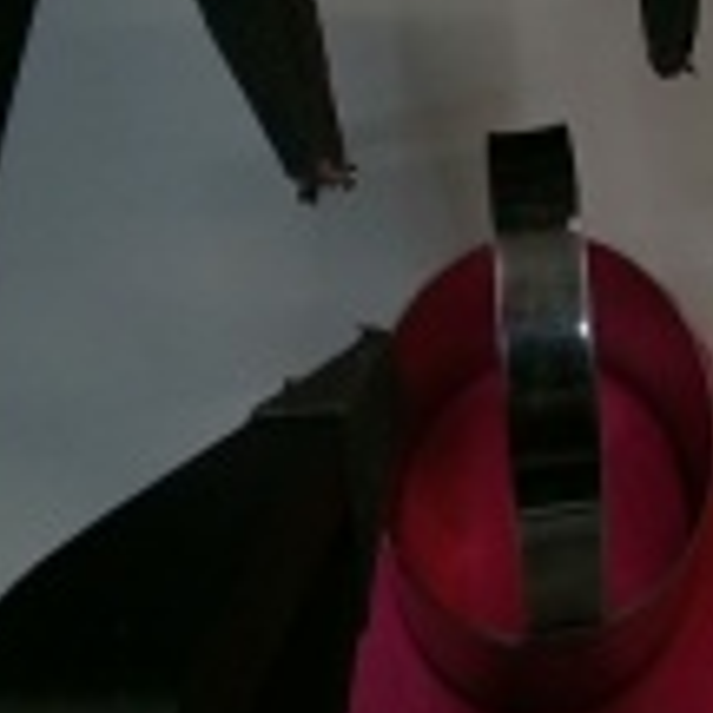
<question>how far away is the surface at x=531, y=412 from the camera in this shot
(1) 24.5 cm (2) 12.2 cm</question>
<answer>2</answer>
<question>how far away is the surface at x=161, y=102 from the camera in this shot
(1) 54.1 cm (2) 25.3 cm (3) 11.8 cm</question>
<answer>2</answer>
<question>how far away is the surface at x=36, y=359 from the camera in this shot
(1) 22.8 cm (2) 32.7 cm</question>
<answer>1</answer>
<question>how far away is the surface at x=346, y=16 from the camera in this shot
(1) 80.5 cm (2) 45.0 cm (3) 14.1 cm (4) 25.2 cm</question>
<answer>4</answer>
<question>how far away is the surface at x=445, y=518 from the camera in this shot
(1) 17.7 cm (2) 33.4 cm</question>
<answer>1</answer>
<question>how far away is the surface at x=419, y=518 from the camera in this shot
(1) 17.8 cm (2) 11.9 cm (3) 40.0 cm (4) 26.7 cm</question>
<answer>1</answer>
